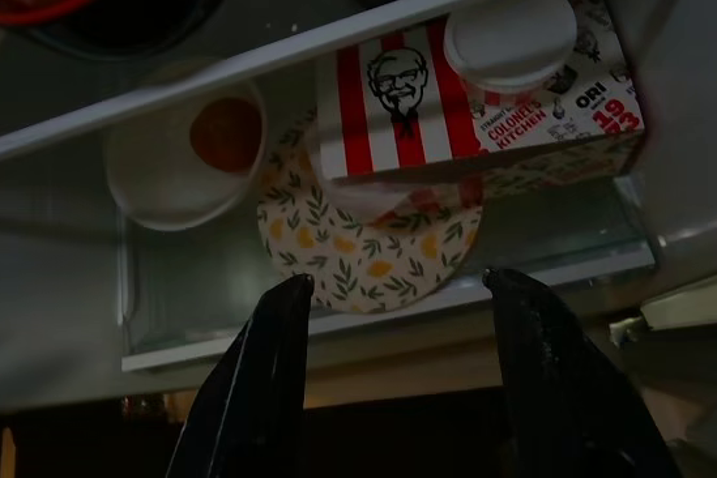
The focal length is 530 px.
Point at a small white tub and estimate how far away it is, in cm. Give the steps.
Position in the image: (509, 35)
Opposite edges: (451, 68), (576, 30)
Size in the image = sqrt((576 - 451)**2 + (68 - 30)**2) = 131 px
Actual size ~ 6.8 cm
Distance from the camera = focal length * actual size / size in the image = 530 * 6.8 / 131 = 27.5 cm
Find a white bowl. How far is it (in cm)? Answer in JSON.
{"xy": [184, 161], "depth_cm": 46.5}
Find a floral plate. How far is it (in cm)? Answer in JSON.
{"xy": [366, 247], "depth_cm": 41.1}
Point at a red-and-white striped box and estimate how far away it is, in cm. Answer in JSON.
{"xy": [457, 109], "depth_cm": 31.1}
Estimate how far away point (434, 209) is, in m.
0.381
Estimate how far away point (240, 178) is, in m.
0.447
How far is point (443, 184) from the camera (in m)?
0.325
